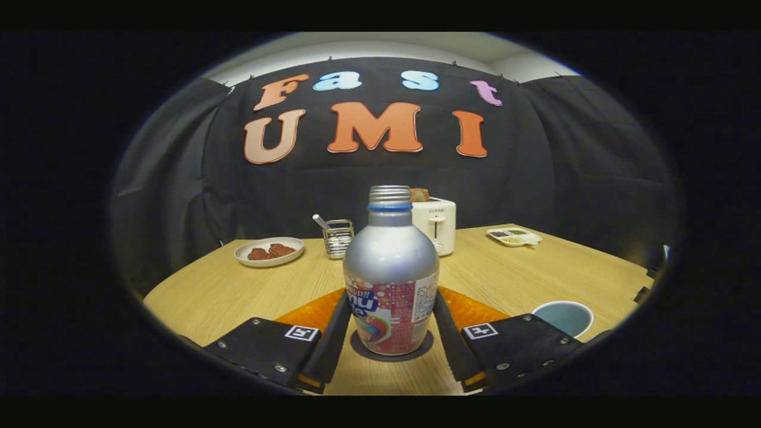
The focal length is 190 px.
Suppose a depth sensor's output is colored so far things are bright and near things are dark. Which of the white toaster or the bottle at (392, 256) shows up darker? the bottle
With equal real widths, which would appear wider in the image: the bottle at (392, 256) or the white toaster? the bottle
